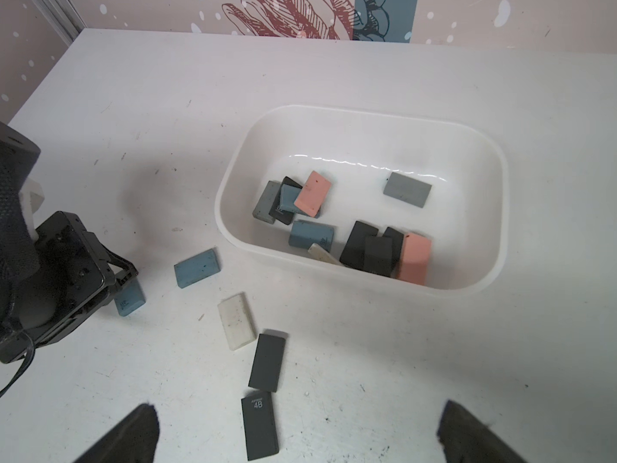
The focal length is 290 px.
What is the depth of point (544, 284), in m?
0.270
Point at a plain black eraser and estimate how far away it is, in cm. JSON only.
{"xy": [256, 405], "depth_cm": 25.0}
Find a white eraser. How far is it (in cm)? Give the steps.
Location: (233, 310)
Edge pixels: (229, 298), (244, 345)
Apparent size = sqrt((244 - 229)^2 + (345 - 298)^2) = 49 px
Physical size: about 4.5 cm
Distance from the camera = focal length * physical size / apparent size = 290 * 4.5 / 49 = 26.6 cm
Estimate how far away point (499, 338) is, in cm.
25.6
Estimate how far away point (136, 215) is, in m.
0.360
